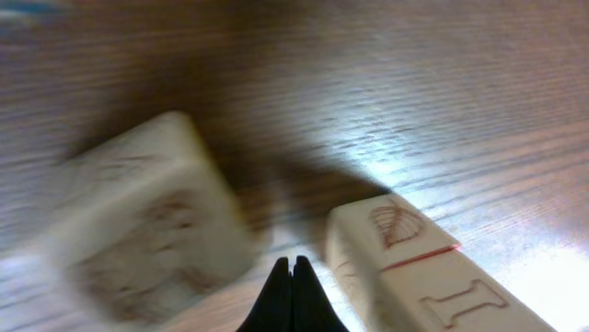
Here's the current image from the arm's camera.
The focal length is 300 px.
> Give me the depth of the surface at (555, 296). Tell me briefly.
The surface at (555, 296) sits about 25.4 cm away.
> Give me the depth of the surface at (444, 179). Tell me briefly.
The surface at (444, 179) sits about 12.5 cm away.
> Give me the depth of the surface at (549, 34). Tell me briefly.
The surface at (549, 34) sits about 11.5 cm away.
